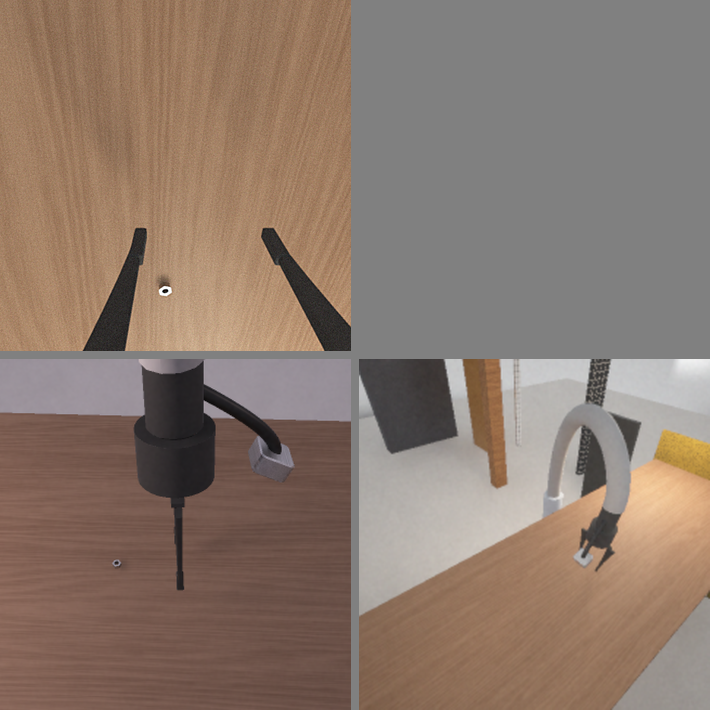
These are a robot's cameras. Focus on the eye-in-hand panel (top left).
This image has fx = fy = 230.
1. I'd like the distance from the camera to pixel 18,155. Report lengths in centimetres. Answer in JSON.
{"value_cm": 14.0}
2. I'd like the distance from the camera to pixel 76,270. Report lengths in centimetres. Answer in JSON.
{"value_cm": 18.1}
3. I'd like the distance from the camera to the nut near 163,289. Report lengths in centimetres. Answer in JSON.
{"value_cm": 20.2}
